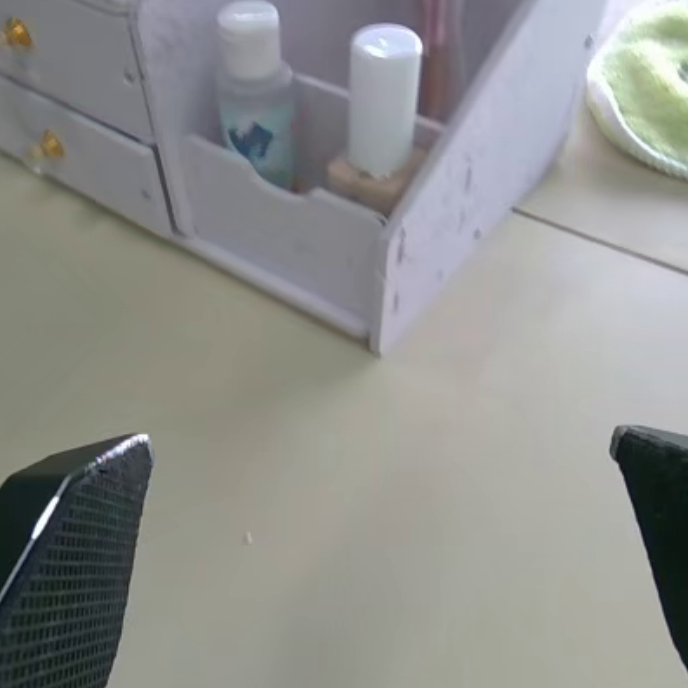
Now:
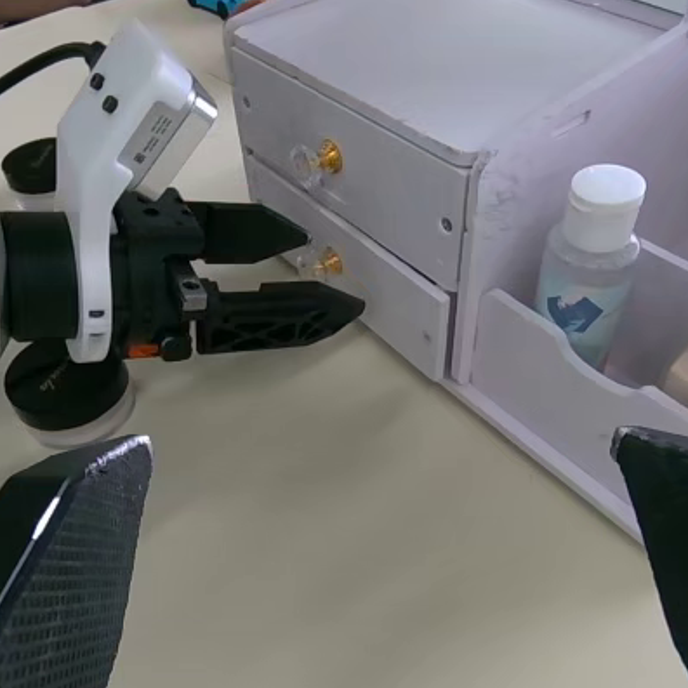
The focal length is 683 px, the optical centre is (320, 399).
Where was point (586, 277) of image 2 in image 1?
[252, 104]
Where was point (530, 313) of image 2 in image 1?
[222, 150]
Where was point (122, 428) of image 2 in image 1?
out of view
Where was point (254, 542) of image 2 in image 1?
[15, 405]
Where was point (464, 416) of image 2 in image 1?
[201, 267]
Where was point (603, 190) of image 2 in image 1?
[241, 19]
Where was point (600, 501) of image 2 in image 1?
[313, 306]
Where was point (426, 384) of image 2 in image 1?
[159, 243]
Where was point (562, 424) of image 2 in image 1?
[269, 246]
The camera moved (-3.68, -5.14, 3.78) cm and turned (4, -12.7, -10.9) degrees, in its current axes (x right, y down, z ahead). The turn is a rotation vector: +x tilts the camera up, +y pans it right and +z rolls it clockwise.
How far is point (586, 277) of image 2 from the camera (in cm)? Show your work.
Match in image 1: (252, 104)
Lens distortion: small
Without the rotation = (252, 104) rotated by (-4, 12.7, 10.9) degrees = (455, 163)
Disparity in x = 455 - 586 = -131 px
Pixels from centre = 455 - 320 = 135 px
Depth = (focal length * move right - pixels from centre * move ahead) / disparity = (683 * (-3.68) - 135 * 3.78) / (-131) = (-2513.44 - 510.3) / (-131) = -3023.74 / (-131) = 23.1 cm
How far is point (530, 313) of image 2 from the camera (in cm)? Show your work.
Match in image 1: (222, 150)
Lens distortion: small
Without the rotation = (222, 150) rotated by (-4, 12.7, 10.9) degrees = (417, 203)
Disparity in x = 417 - 530 = -113 px
Pixels from centre = 417 - 320 = 97 px
Depth = (focal length * move right - pixels from centre * move ahead) / disparity = (683 * (-3.68) - 97 * 3.78) / (-113) = (-2513.44 - 366.66) / (-113) = -2880.1 / (-113) = 25.5 cm
